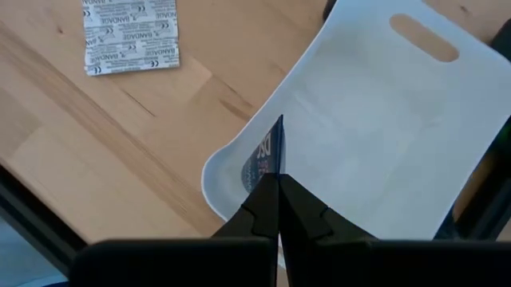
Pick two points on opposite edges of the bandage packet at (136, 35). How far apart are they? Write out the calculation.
Actual span: about 8.9 cm
Opposite edges: (86, 38), (177, 34)
Span in the image = sqrt((177 - 86)^2 + (38 - 34)^2) = 91 px
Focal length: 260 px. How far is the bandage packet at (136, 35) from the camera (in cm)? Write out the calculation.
Distance from the camera = focal length * actual span / span in the image = 260 * 8.9 / 91 = 25.4 cm
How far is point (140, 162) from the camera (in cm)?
23.7
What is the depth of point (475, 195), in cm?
23.6
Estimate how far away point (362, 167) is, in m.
0.240
